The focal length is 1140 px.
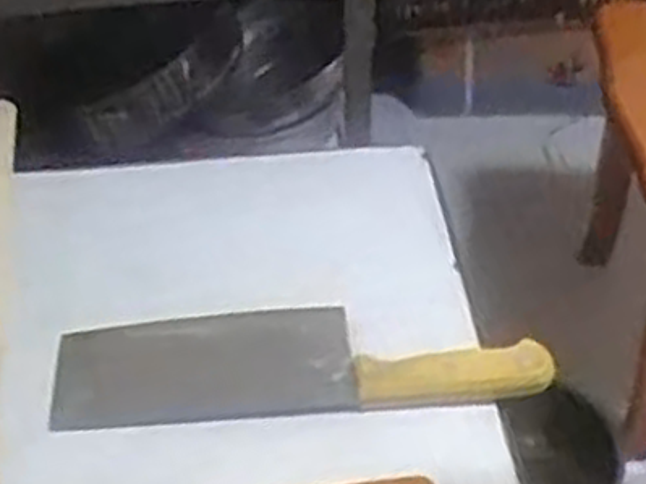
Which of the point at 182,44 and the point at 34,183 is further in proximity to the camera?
the point at 182,44

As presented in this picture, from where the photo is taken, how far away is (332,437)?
663 millimetres

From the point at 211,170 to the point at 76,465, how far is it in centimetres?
27.4

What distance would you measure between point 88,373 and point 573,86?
5.085 feet

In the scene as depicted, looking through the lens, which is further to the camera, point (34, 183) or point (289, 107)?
point (289, 107)

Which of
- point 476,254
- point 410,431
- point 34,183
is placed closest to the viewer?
point 410,431

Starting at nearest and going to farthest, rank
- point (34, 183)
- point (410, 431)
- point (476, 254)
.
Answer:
1. point (410, 431)
2. point (34, 183)
3. point (476, 254)

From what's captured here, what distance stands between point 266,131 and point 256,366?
2.218ft

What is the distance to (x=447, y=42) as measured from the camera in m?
1.92

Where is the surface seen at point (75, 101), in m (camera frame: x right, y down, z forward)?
(-0.292, -0.166, 1.334)

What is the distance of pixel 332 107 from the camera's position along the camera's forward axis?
52.76 inches

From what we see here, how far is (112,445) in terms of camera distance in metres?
0.66

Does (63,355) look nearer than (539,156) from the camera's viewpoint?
Yes

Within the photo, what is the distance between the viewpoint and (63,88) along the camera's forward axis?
1.29m

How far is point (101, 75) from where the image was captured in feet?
4.32

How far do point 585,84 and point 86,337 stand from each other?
1.55m

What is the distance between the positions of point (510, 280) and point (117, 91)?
788mm

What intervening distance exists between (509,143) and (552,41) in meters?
0.19

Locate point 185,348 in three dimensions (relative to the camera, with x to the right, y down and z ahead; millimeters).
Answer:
(-85, 66, 703)

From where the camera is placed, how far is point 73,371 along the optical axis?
0.69 metres

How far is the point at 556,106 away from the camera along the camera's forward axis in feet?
6.84

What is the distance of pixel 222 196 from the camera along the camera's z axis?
836mm

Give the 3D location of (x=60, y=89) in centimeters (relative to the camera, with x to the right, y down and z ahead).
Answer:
(-30.1, -17.5, 129.8)
